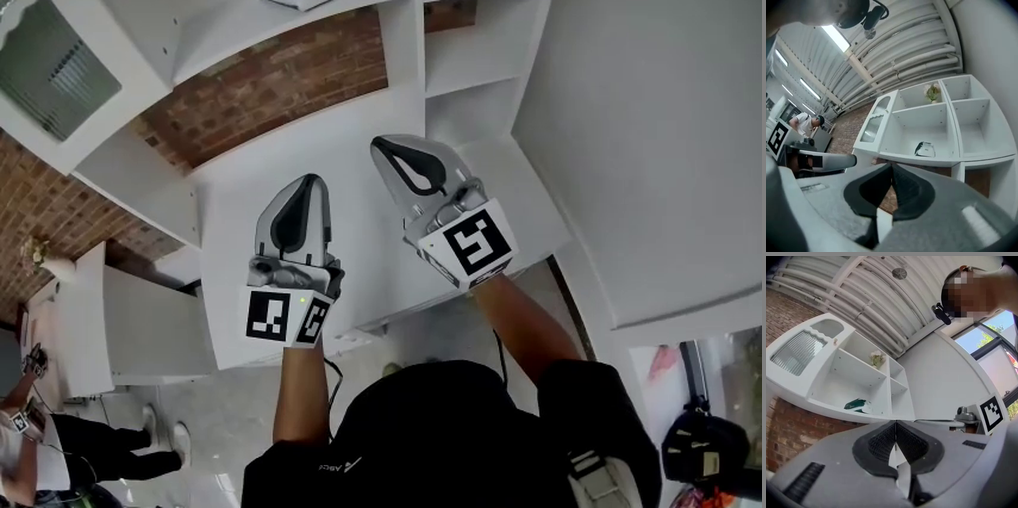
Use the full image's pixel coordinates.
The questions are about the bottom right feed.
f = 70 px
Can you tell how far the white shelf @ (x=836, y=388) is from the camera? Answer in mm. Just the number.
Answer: 477
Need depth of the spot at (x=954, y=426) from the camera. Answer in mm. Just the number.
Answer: 93
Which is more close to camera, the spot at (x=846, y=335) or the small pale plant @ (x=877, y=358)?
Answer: spot at (x=846, y=335)
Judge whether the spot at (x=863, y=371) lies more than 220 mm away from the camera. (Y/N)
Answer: Y
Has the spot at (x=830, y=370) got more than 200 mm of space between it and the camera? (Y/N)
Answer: Y
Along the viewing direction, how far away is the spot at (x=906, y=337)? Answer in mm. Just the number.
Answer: 1665
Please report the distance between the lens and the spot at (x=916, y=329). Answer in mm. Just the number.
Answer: 1508
